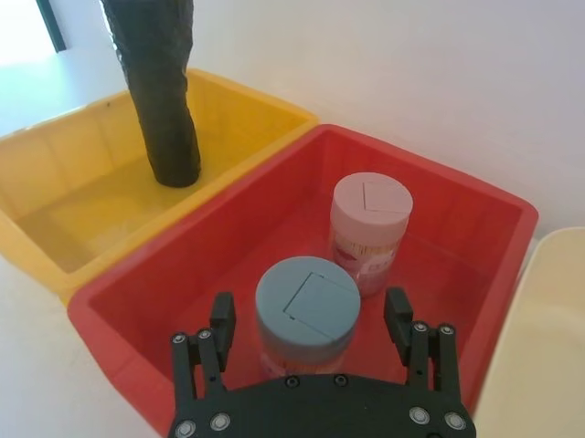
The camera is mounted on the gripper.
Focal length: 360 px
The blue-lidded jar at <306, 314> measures 2 inches across.
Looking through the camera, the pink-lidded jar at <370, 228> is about 8 inches away.
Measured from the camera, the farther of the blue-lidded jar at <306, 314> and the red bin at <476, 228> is the red bin.
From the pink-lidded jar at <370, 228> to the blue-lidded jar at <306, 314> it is 3 inches.
